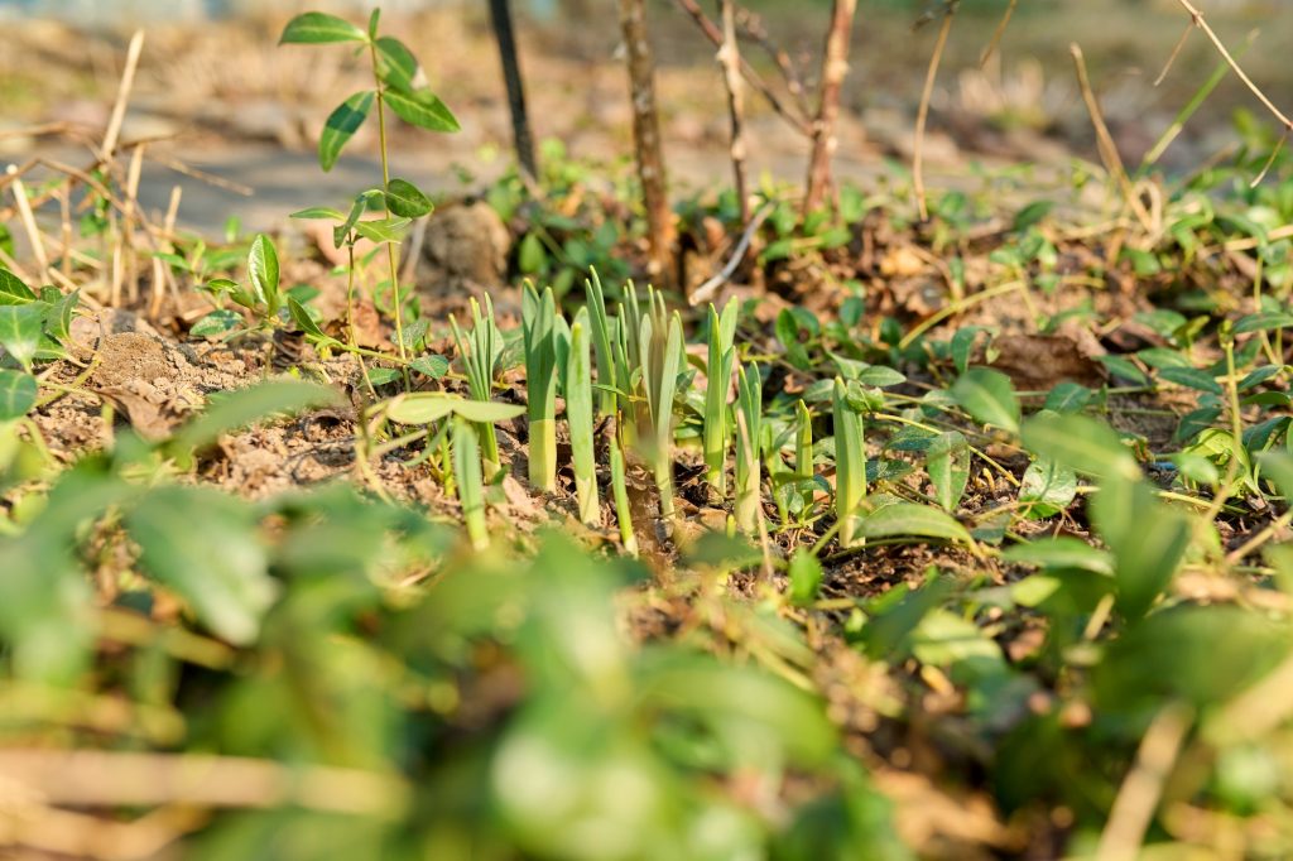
Between the glossy green leaf at (206, 556) and the pointed green shoot at (582, 421), the physically larger object is the pointed green shoot.
